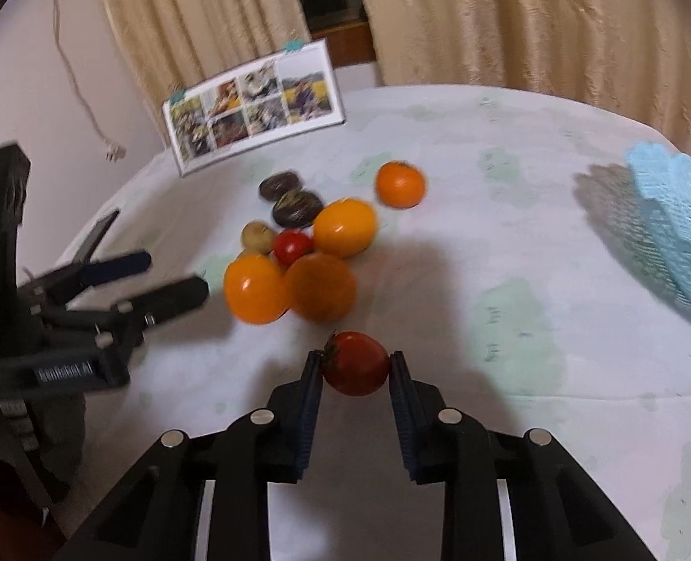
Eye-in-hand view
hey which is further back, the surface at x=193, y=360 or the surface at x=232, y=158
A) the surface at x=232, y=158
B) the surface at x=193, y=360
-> A
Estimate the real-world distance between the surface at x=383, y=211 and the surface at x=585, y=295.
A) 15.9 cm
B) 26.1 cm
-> A
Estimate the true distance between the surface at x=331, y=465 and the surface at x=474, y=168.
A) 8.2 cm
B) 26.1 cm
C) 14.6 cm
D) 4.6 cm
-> B
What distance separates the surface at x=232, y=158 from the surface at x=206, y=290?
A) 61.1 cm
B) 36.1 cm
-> B
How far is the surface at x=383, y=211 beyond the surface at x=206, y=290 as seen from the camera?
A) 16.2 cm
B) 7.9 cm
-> B
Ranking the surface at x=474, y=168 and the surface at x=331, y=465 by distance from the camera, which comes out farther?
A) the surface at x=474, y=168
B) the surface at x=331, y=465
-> A
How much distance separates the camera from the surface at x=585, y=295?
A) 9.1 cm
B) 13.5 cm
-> B
